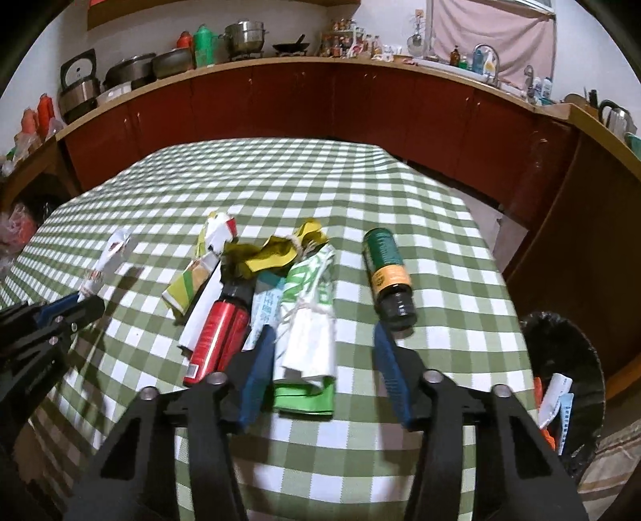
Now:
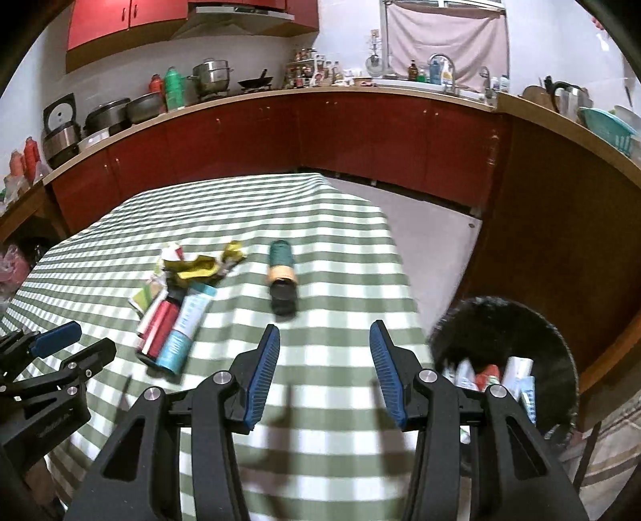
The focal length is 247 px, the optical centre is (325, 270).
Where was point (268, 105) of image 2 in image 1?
[303, 71]
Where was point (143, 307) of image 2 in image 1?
[184, 303]
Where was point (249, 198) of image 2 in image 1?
[306, 164]
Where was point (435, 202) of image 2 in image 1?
[464, 191]
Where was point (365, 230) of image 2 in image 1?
[457, 225]
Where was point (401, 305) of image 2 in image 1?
[509, 324]
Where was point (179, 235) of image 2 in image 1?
[223, 200]
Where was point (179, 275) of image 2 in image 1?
[248, 264]
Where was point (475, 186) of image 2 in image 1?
[507, 182]
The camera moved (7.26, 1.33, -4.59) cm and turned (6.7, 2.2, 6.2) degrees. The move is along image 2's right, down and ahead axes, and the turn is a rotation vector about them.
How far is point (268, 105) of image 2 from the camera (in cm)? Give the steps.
Same point in image 1: (303, 71)
Lens distortion: too large to triangulate
Depth by eye: about 144.5 cm
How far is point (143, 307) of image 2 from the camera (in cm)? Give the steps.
Same point in image 1: (184, 303)
Lens distortion: too large to triangulate
Depth by eye: about 17.7 cm
